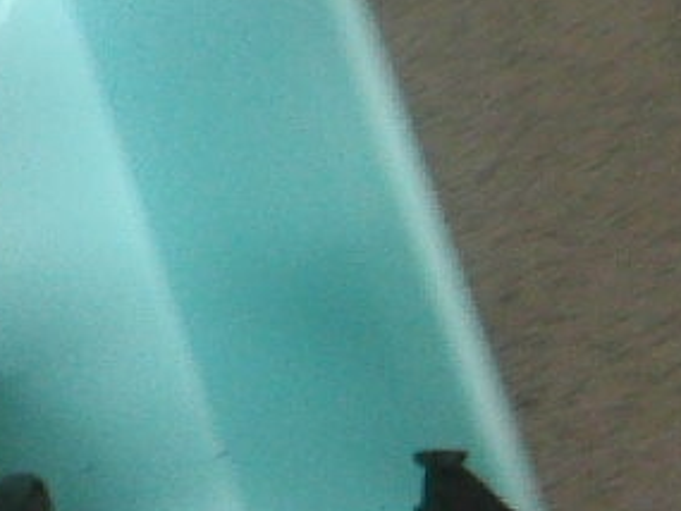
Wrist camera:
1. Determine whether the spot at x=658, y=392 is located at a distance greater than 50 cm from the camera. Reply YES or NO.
NO
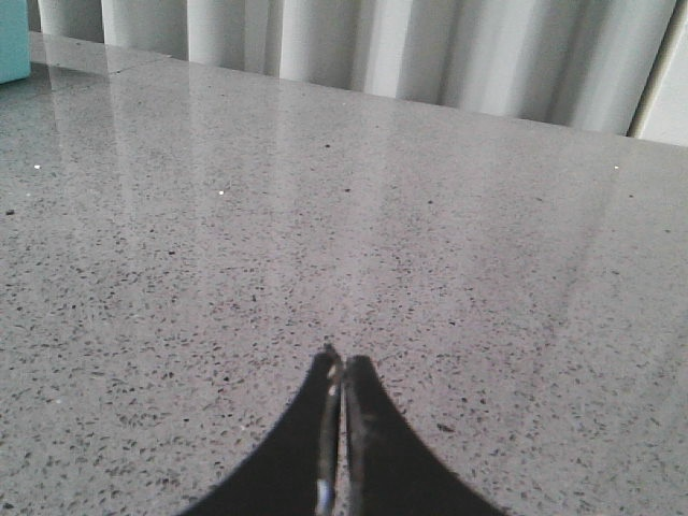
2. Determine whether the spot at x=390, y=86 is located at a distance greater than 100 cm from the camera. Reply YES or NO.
NO
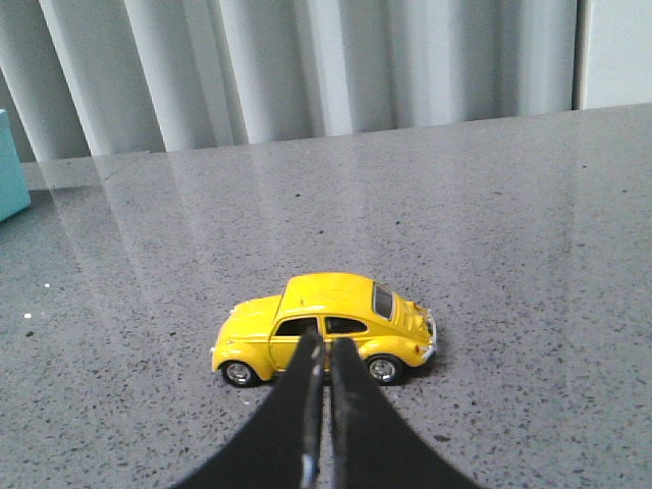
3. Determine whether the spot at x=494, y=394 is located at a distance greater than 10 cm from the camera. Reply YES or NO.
YES
